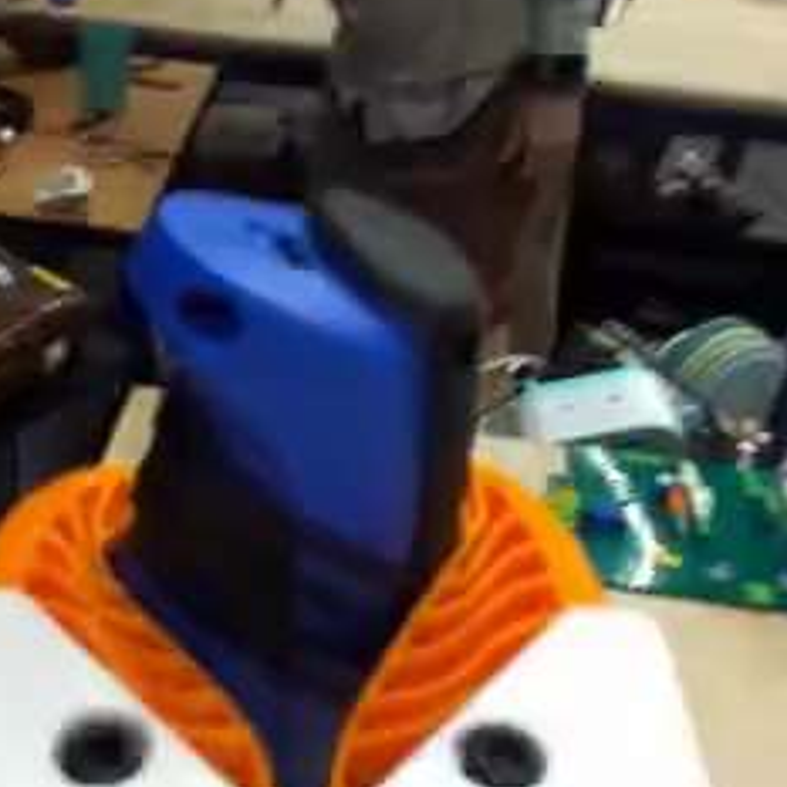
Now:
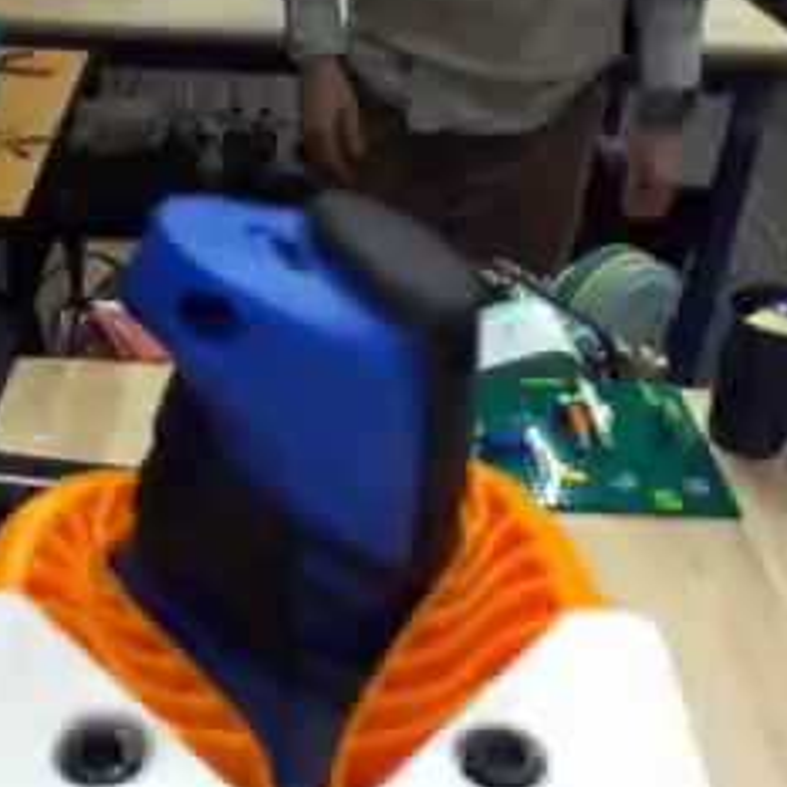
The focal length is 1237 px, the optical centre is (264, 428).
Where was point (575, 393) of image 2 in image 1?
[676, 474]
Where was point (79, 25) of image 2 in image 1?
[209, 36]
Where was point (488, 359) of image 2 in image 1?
[591, 428]
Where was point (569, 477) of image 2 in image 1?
[663, 560]
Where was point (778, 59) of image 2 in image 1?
out of view
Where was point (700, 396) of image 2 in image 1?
out of view
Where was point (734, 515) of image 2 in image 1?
out of view
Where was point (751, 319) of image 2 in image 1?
out of view
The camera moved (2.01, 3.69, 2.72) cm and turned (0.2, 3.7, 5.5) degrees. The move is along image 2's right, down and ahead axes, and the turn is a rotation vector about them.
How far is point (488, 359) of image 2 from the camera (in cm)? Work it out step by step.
Same point in image 1: (591, 428)
Lens distortion: small
With the camera's turn undone = (591, 428) rotated by (-0.2, -3.7, -5.5) degrees = (506, 405)
Parallax in y = 405 - 359 = 46 px
Pixels from centre = 405 - 428 = -23 px
Depth = (focal length * move down - pixels from centre * move ahead) / parallax = (1237 * 3.69 - (-23) * 2.72) / 46 = (4564.53 - (-62.56)) / 46 = 4627.09 / 46 = 100.6 cm
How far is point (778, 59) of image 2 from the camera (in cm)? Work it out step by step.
Same point in image 1: out of view, so can't triangulate
Estimated depth ≈ 213.9 cm
